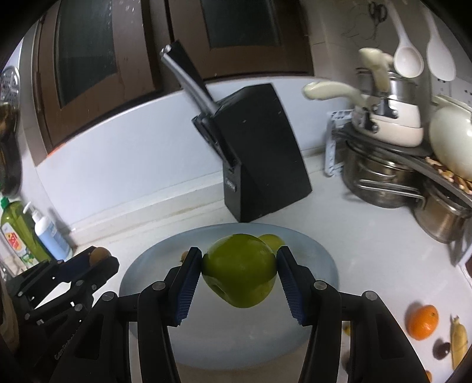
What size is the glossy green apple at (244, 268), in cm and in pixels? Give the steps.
Real span ≈ 4.8 cm
Edges: (202, 258), (276, 276)
Span in the image = sqrt((276 - 202)^2 + (276 - 258)^2) = 76 px
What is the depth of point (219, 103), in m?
0.252
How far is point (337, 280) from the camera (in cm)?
18.3
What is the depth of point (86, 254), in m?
0.126
